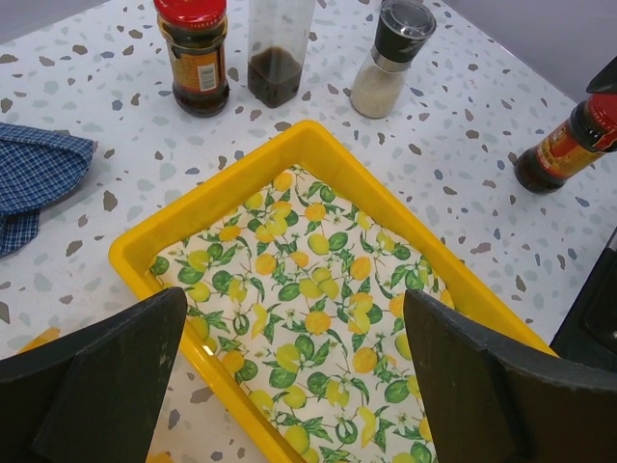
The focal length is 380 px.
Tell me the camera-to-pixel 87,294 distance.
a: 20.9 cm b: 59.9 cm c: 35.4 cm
c
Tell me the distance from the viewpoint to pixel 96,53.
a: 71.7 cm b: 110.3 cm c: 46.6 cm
c
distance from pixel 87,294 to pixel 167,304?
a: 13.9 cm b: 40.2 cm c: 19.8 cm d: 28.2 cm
d
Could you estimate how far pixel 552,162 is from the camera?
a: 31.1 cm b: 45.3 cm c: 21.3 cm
b
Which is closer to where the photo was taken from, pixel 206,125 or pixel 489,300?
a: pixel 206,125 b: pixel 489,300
b
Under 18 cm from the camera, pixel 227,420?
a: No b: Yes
a
